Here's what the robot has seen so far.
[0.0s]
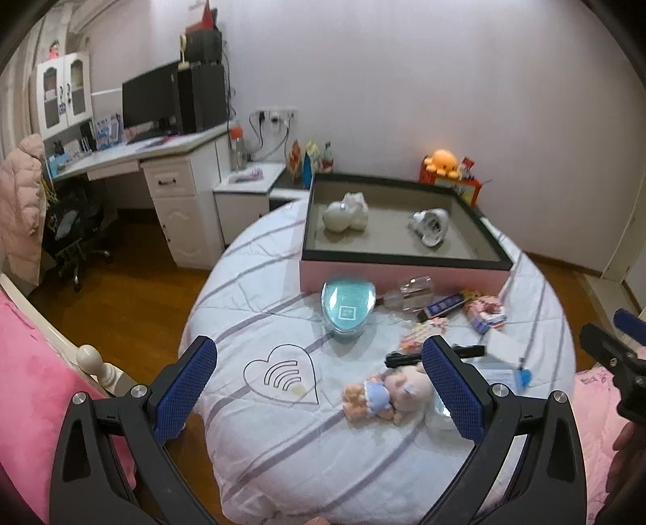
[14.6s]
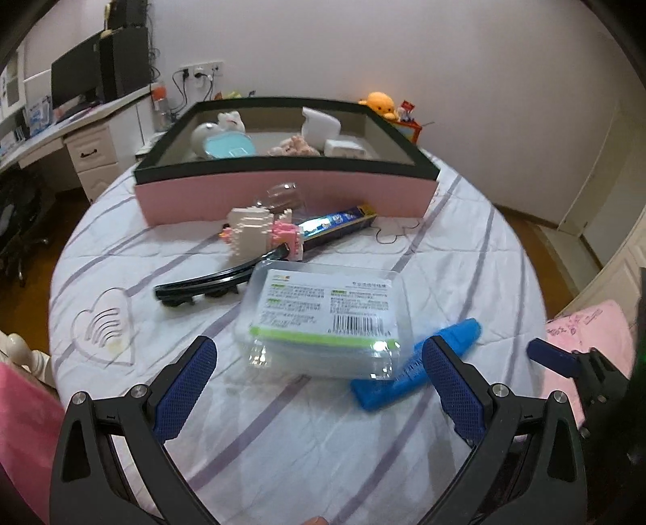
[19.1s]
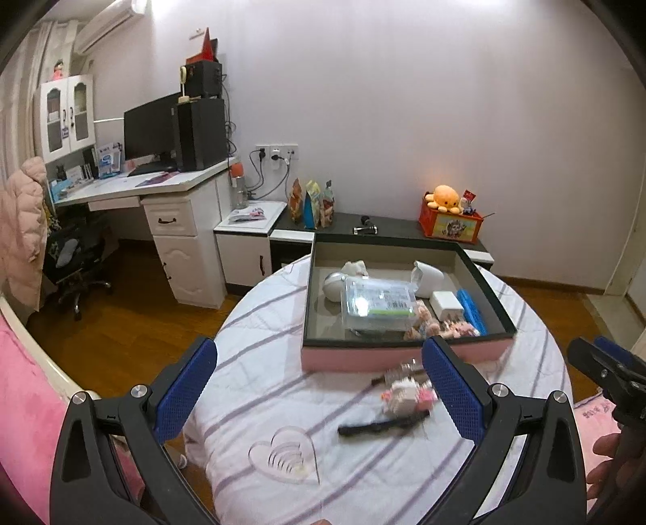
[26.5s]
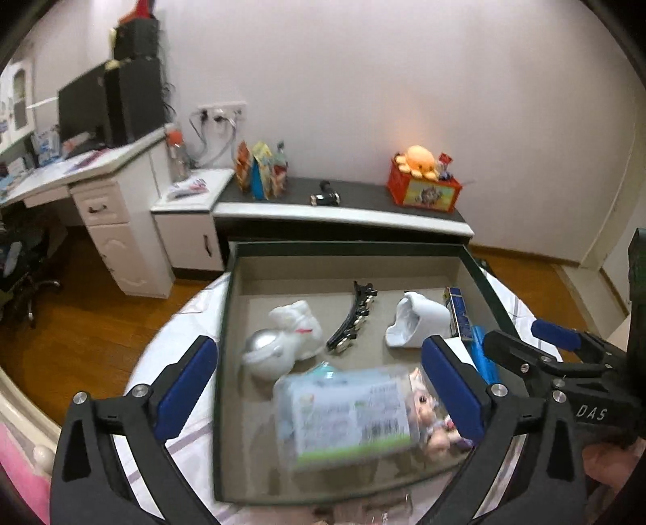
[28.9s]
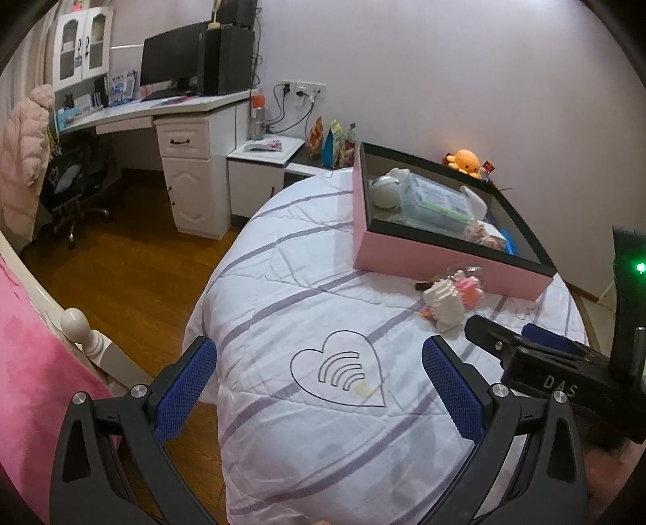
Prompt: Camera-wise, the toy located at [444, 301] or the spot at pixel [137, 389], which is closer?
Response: The spot at pixel [137, 389].

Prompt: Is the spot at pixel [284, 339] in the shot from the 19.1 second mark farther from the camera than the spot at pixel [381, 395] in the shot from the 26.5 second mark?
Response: Yes.

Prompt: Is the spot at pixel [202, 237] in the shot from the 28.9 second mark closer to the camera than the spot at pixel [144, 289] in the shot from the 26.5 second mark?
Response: No.

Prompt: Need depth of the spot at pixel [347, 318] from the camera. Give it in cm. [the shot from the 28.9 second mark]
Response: Roughly 19.9cm.

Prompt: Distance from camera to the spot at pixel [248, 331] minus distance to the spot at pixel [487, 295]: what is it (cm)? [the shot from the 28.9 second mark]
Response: Roughly -6.8cm.

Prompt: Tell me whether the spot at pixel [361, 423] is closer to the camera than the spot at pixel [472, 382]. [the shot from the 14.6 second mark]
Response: No.

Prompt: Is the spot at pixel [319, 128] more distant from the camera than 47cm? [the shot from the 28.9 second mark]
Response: Yes.

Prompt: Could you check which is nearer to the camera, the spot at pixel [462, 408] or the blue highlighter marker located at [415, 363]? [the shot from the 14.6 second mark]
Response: The spot at pixel [462, 408].

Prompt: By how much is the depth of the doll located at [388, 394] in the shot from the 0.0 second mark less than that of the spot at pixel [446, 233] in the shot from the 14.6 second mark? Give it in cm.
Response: 5.6cm.

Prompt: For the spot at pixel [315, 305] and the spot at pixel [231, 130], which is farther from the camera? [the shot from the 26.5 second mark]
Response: The spot at pixel [231, 130].

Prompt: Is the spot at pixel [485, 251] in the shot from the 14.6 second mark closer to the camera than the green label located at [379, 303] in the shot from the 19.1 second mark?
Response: Yes.

